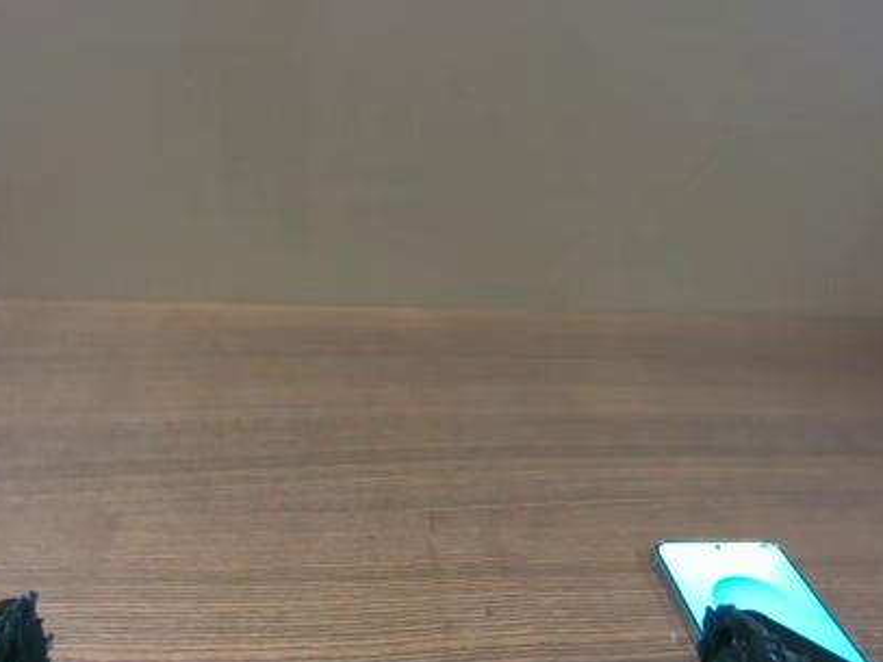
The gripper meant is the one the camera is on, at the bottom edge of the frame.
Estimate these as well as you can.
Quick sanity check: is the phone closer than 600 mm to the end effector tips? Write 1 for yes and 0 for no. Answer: 1
